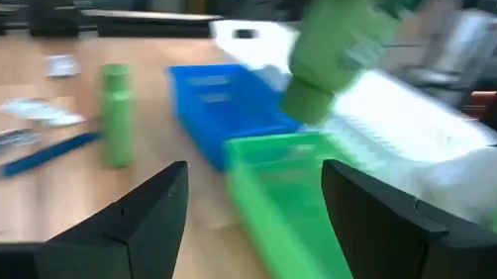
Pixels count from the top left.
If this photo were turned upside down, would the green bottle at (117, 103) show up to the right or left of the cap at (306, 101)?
Right.

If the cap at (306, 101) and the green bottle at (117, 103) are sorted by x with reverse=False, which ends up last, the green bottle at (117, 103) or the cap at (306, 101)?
The cap.

